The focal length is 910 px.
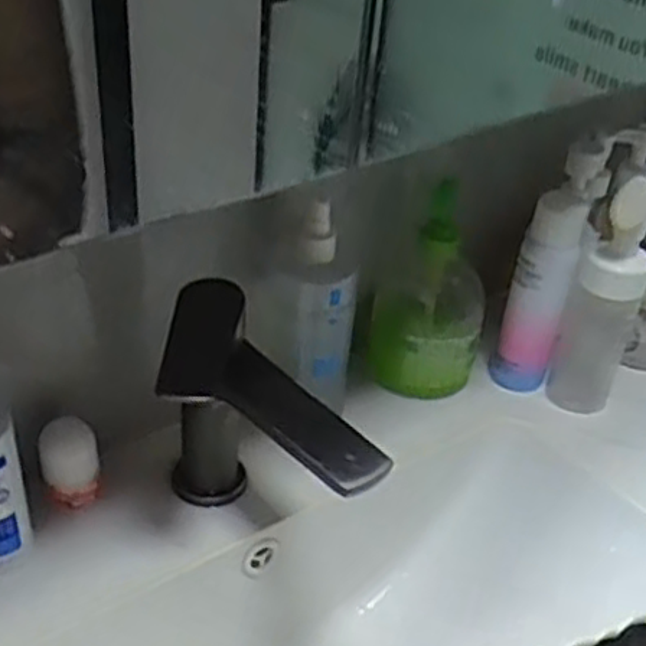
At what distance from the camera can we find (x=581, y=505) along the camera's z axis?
67.3 centimetres

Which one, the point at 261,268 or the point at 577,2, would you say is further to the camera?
the point at 577,2

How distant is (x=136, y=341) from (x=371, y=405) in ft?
0.634

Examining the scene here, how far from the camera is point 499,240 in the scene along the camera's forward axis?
2.701 feet

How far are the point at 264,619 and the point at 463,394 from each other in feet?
0.804

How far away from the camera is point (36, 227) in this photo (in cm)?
58.9

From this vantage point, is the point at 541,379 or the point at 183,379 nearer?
the point at 183,379

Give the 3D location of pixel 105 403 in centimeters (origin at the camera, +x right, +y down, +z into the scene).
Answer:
(-15.3, 5.6, 62.9)

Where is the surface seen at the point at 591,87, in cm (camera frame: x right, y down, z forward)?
(28.6, -25.0, 102.9)

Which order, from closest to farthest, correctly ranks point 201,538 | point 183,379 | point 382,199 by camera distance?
1. point 183,379
2. point 201,538
3. point 382,199

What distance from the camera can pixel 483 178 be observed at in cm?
74.8

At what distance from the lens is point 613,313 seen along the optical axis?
694 mm

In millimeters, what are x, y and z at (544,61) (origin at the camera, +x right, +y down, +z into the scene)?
(234, -276, 1023)

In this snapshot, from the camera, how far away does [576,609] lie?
672 millimetres

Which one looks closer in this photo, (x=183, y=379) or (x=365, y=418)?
(x=183, y=379)

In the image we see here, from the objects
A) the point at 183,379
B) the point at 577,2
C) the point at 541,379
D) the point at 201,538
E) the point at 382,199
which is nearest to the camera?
the point at 183,379

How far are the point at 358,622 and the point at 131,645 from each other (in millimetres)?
195

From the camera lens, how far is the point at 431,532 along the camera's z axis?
693 mm

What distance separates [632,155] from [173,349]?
0.472 metres

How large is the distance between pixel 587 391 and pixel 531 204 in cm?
16.0

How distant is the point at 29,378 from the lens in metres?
0.601

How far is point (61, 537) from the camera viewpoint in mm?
575

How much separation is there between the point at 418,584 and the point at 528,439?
14.0cm
